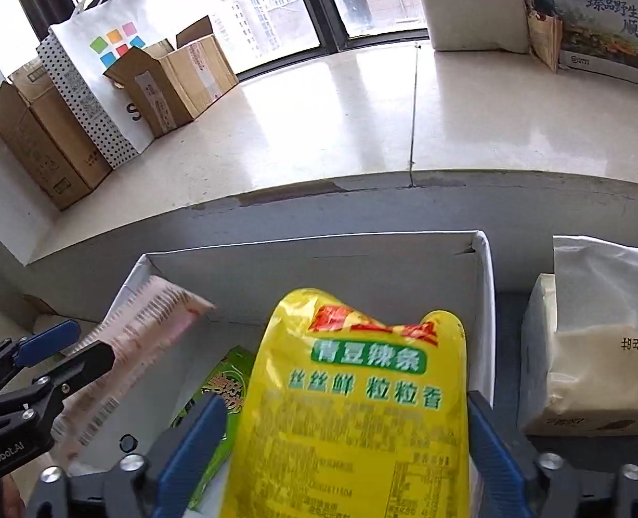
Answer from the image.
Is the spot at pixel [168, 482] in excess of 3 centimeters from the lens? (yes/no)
yes

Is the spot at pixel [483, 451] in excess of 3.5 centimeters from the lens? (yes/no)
yes

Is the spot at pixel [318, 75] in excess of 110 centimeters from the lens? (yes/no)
no

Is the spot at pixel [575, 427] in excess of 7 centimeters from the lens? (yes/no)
yes

